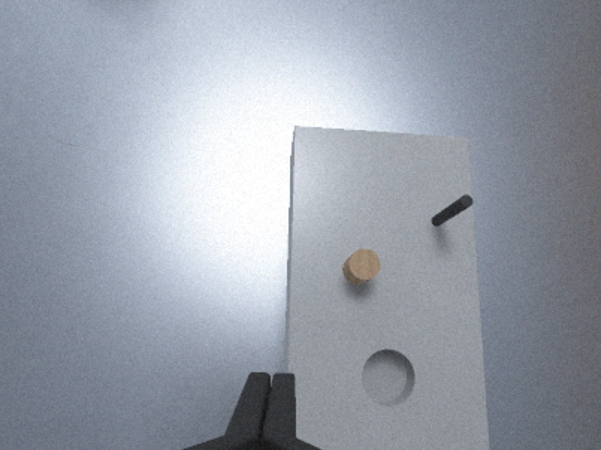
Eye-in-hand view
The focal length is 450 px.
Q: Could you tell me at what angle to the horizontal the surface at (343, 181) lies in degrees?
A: 0
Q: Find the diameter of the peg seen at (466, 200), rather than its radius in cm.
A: 0.5
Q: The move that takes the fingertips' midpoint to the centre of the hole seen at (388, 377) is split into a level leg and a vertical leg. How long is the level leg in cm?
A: 5.2
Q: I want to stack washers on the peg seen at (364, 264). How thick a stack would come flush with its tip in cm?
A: 1.7
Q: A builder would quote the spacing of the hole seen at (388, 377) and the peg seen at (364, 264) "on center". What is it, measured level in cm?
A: 5.0
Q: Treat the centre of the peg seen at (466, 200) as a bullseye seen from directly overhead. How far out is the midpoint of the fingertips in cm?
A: 10.9
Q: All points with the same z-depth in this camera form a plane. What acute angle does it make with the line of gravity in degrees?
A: 76
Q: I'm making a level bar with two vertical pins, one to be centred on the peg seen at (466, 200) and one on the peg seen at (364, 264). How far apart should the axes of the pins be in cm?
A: 4.7
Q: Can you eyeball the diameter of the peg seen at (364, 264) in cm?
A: 1.4
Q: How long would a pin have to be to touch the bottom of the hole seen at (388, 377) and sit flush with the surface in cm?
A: 1.2
